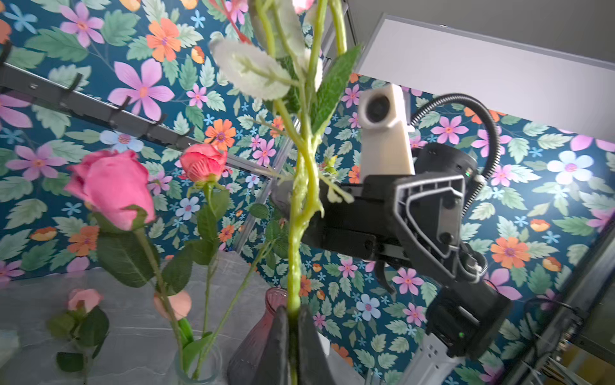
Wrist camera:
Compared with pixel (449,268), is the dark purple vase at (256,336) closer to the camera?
no
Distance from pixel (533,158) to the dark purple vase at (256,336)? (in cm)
93.4 cm
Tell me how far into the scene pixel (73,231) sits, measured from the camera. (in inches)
20.3 in
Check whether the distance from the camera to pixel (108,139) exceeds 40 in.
no
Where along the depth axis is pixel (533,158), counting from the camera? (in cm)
65.8 cm
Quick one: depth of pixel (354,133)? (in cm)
92.7 cm
